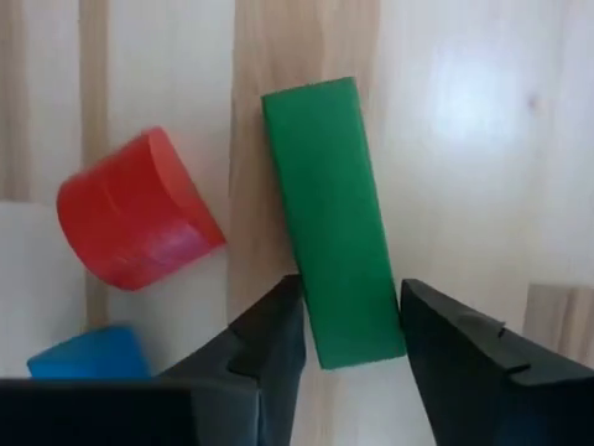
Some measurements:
1. Depth-wise, the spot at (223,342) or the blue block near (87,353): which comes first?
the spot at (223,342)
2. I'd like the distance from the camera to the green bar near (328,217). I need it in m.
about 0.102 m
3. Looking at this photo, what's the depth of the red cylinder near (136,207), in m?
about 0.102 m
4. Which would the camera see as farther away: the spot at (272,337) or the spot at (155,273)?
the spot at (155,273)
5. What is the depth value of the spot at (210,201), in m?
about 0.120 m
6. Looking at this photo, would you say the spot at (100,144) is nearer to the camera than the spot at (314,141)? Write 1 for yes and 0 for no.
0
7. What depth would a depth sensor at the camera report for the spot at (107,376), in m?
about 0.109 m
